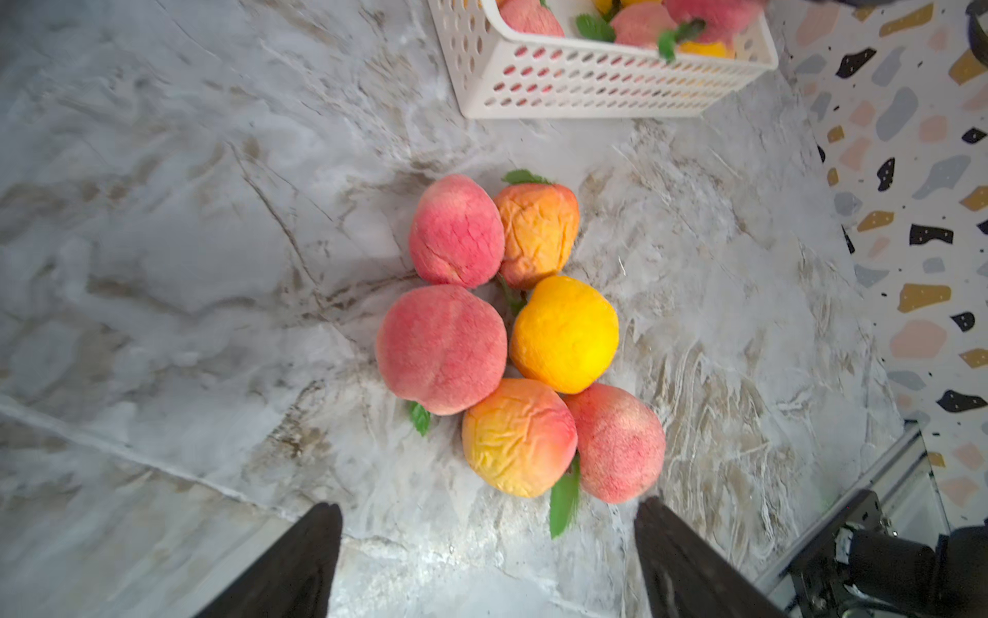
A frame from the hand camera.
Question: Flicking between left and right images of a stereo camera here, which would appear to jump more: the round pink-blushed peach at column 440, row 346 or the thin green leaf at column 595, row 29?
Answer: The round pink-blushed peach

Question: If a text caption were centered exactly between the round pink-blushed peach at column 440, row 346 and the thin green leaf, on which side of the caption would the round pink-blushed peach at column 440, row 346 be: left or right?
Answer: Left

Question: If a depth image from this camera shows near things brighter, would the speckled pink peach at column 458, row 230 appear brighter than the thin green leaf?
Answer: Yes

